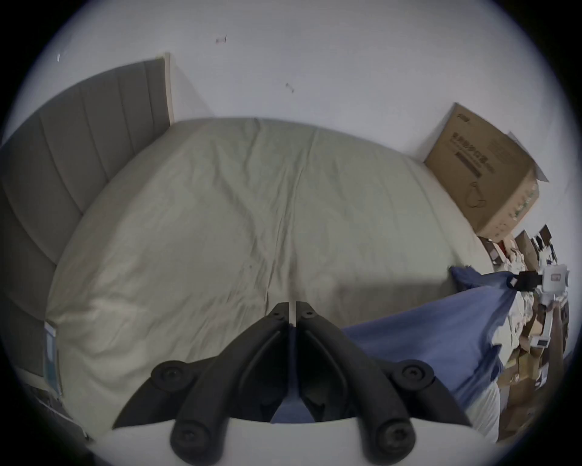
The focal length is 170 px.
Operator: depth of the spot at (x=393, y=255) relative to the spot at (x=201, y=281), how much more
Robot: 9.2 cm.
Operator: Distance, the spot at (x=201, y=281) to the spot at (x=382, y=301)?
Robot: 29.7 cm.
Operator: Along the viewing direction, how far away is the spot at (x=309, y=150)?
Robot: 53.3 cm.
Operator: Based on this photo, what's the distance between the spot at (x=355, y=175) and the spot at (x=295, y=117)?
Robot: 47.3 cm.
